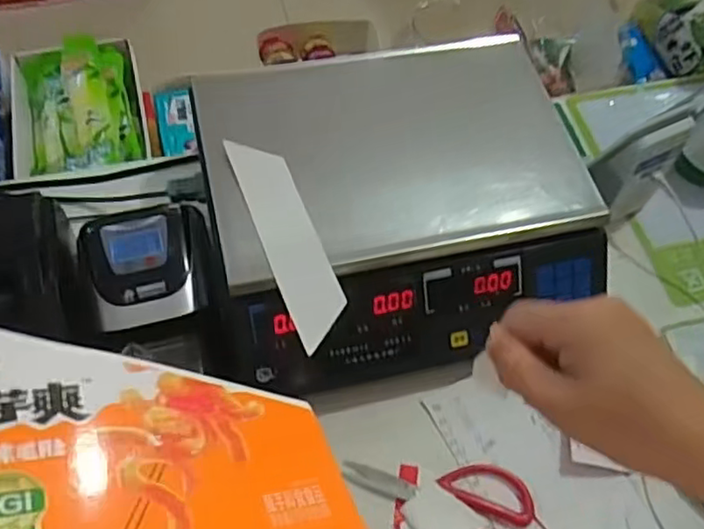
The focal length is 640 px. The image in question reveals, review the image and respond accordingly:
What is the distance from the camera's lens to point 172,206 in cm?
62.4

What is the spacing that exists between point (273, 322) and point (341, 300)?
7.3 centimetres

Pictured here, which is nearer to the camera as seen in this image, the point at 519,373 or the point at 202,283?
the point at 519,373

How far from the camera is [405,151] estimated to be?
24.97 inches

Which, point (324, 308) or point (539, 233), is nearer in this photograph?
point (324, 308)

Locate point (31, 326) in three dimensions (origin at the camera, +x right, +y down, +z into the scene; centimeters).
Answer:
(-26.2, 5.1, 52.3)

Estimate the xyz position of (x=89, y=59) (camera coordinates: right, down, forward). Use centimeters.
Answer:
(-34.4, -26.8, 83.8)

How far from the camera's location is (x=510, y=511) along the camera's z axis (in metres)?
0.551

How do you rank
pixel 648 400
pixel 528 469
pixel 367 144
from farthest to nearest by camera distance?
pixel 367 144 → pixel 528 469 → pixel 648 400

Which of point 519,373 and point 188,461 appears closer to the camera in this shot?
point 188,461

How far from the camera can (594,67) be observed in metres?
0.869

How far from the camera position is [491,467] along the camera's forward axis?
0.566m

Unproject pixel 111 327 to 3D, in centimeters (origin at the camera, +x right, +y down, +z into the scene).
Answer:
(-21.0, 5.5, 55.8)

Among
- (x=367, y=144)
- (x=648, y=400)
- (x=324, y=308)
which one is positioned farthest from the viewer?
(x=367, y=144)

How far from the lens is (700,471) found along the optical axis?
0.262m

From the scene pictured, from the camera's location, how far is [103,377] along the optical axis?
257mm

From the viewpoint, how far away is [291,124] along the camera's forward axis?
0.625 m

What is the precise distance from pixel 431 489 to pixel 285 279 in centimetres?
22.3

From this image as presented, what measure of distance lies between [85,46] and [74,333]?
473 mm

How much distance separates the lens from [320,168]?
620mm

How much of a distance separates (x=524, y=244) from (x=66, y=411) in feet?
1.396

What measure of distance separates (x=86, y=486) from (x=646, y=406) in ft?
0.729

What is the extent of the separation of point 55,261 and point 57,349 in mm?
330
